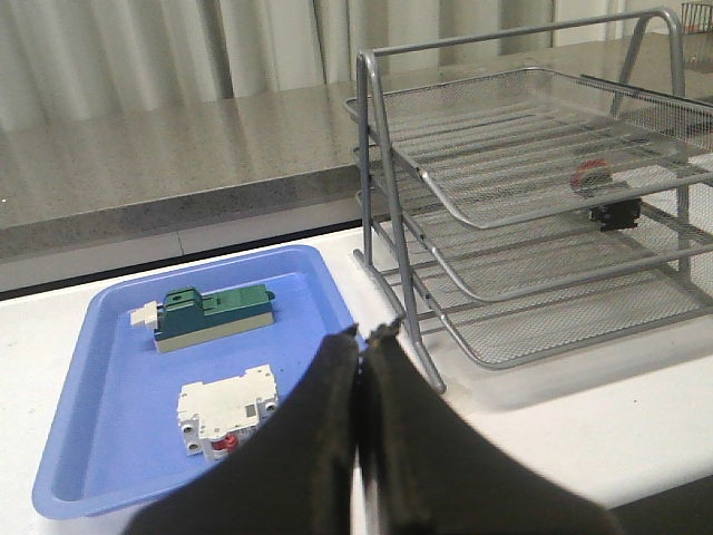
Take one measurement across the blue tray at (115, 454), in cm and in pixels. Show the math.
True size ~ 28.3 cm
Edges: (49, 436), (334, 286)
Size in pixels = sqrt((334 - 49)**2 + (436 - 286)**2) = 322 px
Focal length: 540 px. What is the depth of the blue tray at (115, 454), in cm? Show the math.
Distance = focal length * true size / size in pixels = 540 * 28.3 / 322 = 47.5 cm
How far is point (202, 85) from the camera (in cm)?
120.3
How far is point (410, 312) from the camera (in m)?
0.502
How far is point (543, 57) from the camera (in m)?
1.220
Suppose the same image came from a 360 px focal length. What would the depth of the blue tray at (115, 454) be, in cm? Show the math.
Distance = focal length * true size / size in pixels = 360 * 28.3 / 322 = 31.6 cm
